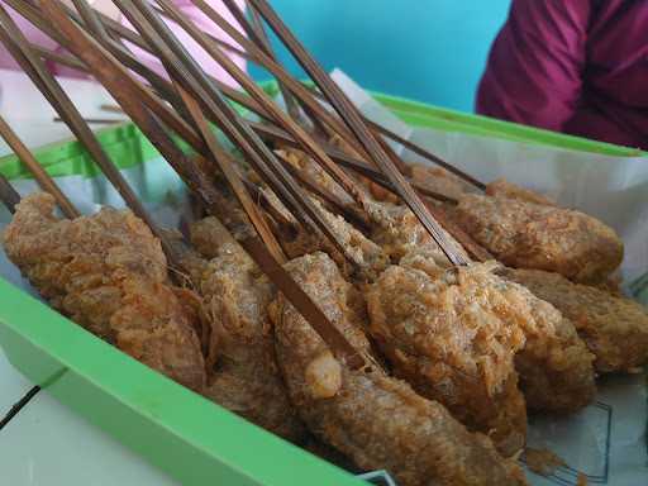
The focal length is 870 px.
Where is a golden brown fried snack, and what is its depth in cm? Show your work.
Location: (246, 344)
Edge pixels: (220, 248), (271, 430)
Apparent size = sqrt((271 - 220)^2 + (430 - 248)^2) = 189 px
Actual size ≈ 7.0 cm
Distance = focal length * actual size / apparent size = 870 * 7.0 / 189 = 32.2 cm
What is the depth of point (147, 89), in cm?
34.1
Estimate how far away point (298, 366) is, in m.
0.304
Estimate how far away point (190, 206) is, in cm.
42.7
